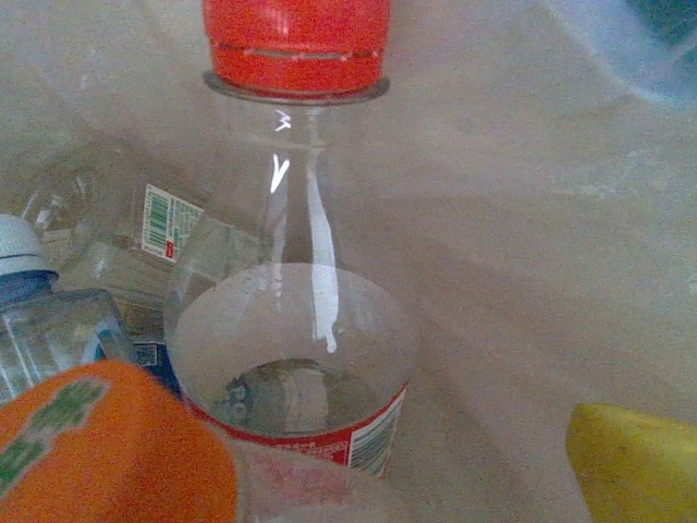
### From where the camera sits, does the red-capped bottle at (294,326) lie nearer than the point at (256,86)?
no

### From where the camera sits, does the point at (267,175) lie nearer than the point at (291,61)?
no

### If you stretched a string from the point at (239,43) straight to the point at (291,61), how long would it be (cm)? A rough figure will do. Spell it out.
one centimetre

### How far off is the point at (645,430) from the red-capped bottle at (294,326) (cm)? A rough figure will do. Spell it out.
seven centimetres

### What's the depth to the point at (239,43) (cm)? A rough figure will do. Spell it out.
seven centimetres

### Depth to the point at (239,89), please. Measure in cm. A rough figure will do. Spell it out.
seven centimetres

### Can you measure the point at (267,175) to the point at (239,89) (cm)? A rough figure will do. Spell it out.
two centimetres

